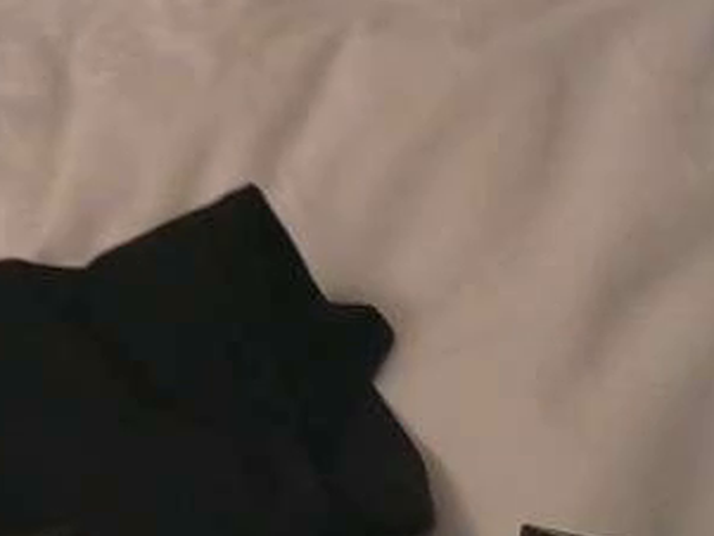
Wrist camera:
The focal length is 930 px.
[INFO] camera-to-pixel 354,366 distance: 11.9 inches
[INFO] far object pixel 247,27 vs pixel 134,259: pixel 247,27
[INFO] true distance pixel 247,27 to pixel 27,364: 8.7 inches
[INFO] distance from camera to pixel 119,494: 10.2 inches
[INFO] camera range to pixel 27,364: 11.5 inches
[INFO] distance between pixel 577,335 and pixel 134,259: 5.9 inches
